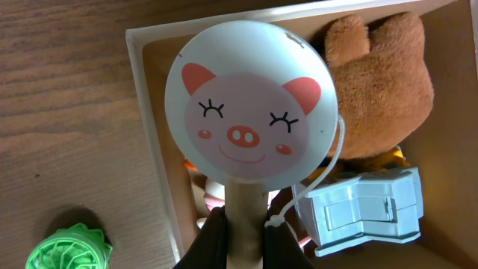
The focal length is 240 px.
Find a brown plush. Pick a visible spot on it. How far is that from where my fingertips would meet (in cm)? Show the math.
Where the fingertips would meet: pixel (238, 221), depth ≈ 9.5 cm
Brown plush: pixel (379, 72), depth ≈ 13.6 cm
Ahead = object depth - fingertip depth = 13.6 - 9.5 = 4.1 cm
Right of the fingertips ≈ 7.9 cm
Down from the fingertips ≈ -6.9 cm
Distance = sqrt(ahead^2 + right^2 + down^2) = sqrt(4.1^2 + 7.9^2 + (-6.9)^2) = 11.3 cm
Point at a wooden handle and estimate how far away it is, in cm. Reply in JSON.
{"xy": [246, 198], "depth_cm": 7.9}
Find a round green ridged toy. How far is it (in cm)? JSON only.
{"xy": [75, 249], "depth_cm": 17.5}
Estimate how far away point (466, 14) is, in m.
0.13
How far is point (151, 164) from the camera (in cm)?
20.2
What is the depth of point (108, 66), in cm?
19.0
